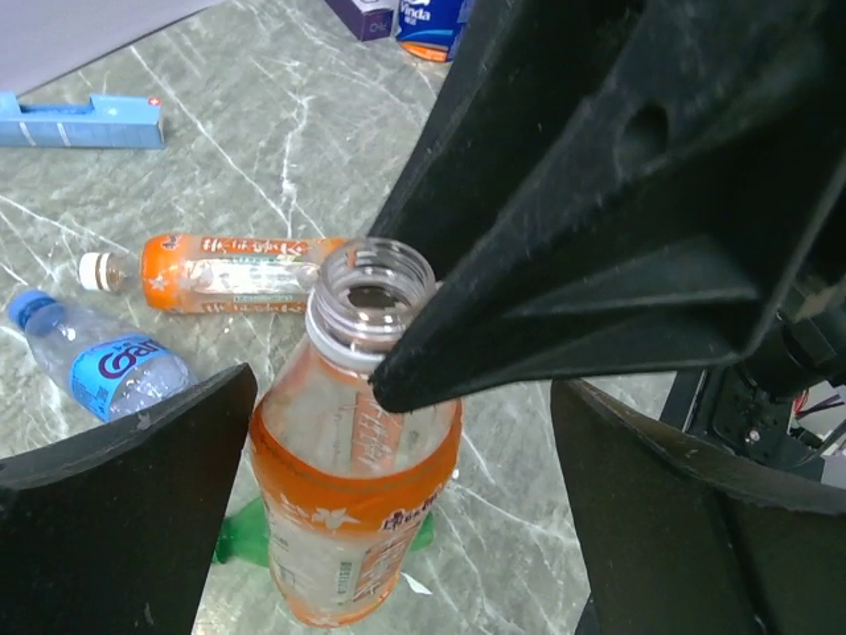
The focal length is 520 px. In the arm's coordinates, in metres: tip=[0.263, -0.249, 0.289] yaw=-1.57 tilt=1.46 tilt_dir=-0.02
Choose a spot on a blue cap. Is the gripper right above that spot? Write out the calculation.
Blue cap: at (31, 300)
Spot straight below the gripper: (400, 382)
Error right in the picture ≈ -0.253 m
Error up in the picture ≈ 0.152 m
Picture right, in the arm's axes = (cos(yaw), sin(yaw)) = (cos(-1.57), sin(-1.57)) = (0.001, -1.000)
Picture up, in the arm's axes = (-sin(yaw), cos(yaw)) = (1.000, 0.001)
Move = error right · picture right + error up · picture up = -0.253 · (0.001, -1.000) + 0.152 · (1.000, 0.001) = (0.152, 0.253) m
Target = tip + move = (0.263, -0.249) + (0.152, 0.253) = (0.415, 0.004) m
Length of the move = √(0.152² + 0.253²) = 0.295 m
Lined up (within 0.02 m)? 0.295 ≥ 0.02, so no
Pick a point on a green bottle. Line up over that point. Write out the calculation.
Green bottle: at (245, 535)
Spot straight below the gripper: (400, 382)
Error right in the picture ≈ -0.067 m
Error up in the picture ≈ -0.001 m
Picture right, in the arm's axes = (cos(yaw), sin(yaw)) = (cos(-1.57), sin(-1.57)) = (0.001, -1.000)
Picture up, in the arm's axes = (-sin(yaw), cos(yaw)) = (1.000, 0.001)
Move = error right · picture right + error up · picture up = -0.067 · (0.001, -1.000) + (-0.001) · (1.000, 0.001) = (-0.001, 0.067) m
Target = tip + move = (0.263, -0.249) + (-0.001, 0.067) = (0.262, -0.182) m
Length of the move = √((-0.001)² + 0.067²) = 0.067 m
Lined up before the move (within 0.02 m)? 0.067 ≥ 0.02, so no
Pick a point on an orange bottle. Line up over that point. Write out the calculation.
Orange bottle: at (192, 271)
Spot straight below the gripper: (400, 382)
Error right in the picture ≈ -0.139 m
Error up in the picture ≈ 0.180 m
Picture right, in the arm's axes = (cos(yaw), sin(yaw)) = (cos(-1.57), sin(-1.57)) = (0.001, -1.000)
Picture up, in the arm's axes = (-sin(yaw), cos(yaw)) = (1.000, 0.001)
Move = error right · picture right + error up · picture up = -0.139 · (0.001, -1.000) + 0.180 · (1.000, 0.001) = (0.180, 0.139) m
Target = tip + move = (0.263, -0.249) + (0.180, 0.139) = (0.443, -0.110) m
Length of the move = √(0.180² + 0.139²) = 0.227 m
Lined up before the move (within 0.02 m)? 0.227 ≥ 0.02, so no
